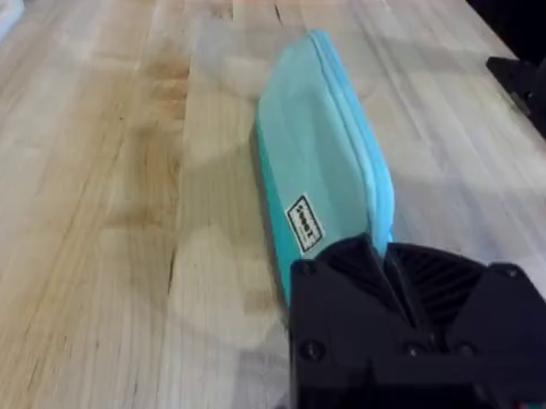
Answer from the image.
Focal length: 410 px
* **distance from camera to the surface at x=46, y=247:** 10.0 in.
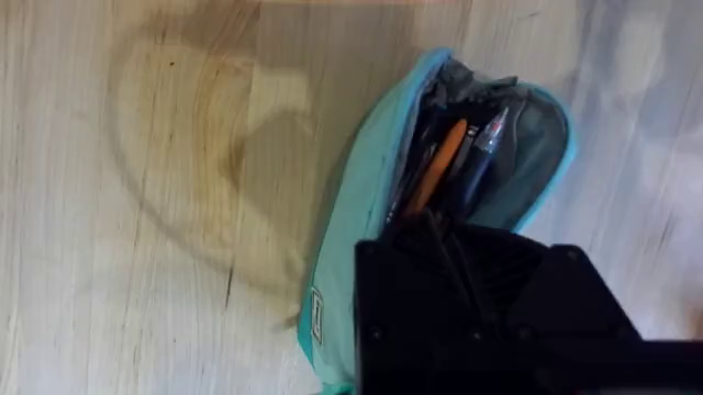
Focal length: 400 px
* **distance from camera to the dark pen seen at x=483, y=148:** 9.8 in.
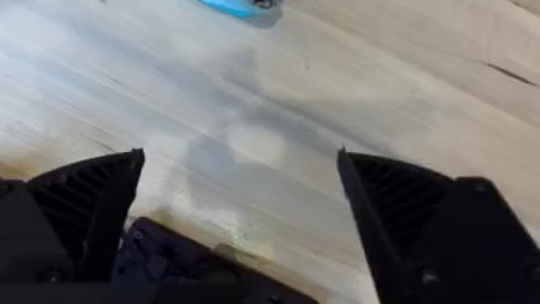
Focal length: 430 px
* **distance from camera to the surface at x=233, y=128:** 16.3 in.
